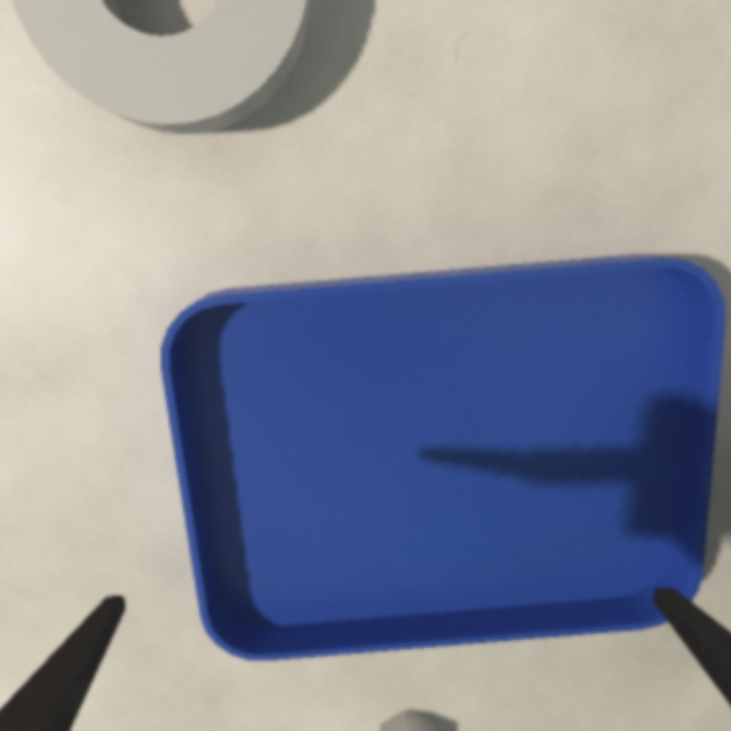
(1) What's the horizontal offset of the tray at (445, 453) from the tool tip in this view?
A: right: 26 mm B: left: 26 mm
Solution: A
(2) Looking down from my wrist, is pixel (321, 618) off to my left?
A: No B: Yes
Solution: B
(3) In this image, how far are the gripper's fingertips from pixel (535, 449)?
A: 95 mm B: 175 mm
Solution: A
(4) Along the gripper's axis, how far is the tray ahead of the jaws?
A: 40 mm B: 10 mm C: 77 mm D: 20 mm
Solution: C
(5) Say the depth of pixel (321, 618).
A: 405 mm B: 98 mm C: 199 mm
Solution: C
